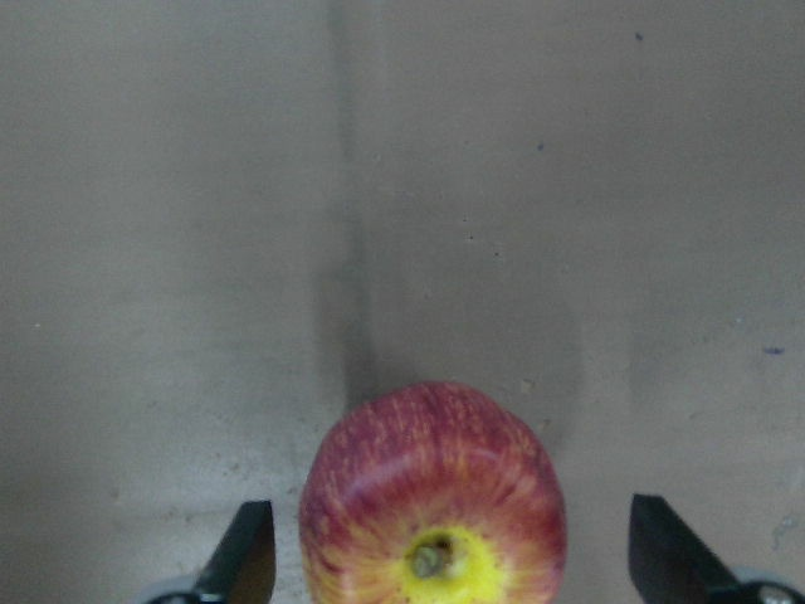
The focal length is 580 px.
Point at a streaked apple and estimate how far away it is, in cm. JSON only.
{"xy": [432, 503], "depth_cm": 12.6}
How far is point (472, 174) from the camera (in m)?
0.19
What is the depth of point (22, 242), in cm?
18.5
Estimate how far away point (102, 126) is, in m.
0.18
